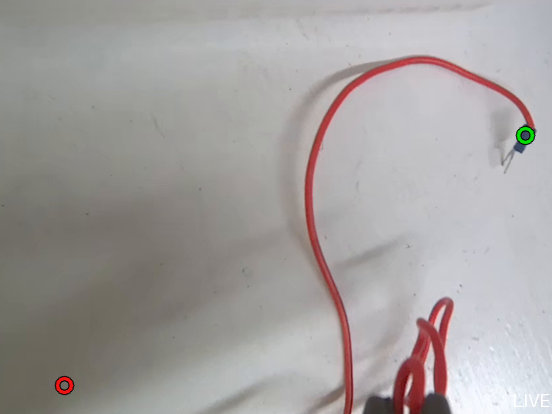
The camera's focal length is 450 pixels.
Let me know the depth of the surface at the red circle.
About 17.2 centimetres.
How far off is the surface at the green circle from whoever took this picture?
About 18.3 centimetres.
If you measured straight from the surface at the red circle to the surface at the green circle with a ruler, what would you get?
About 19.6 centimetres.
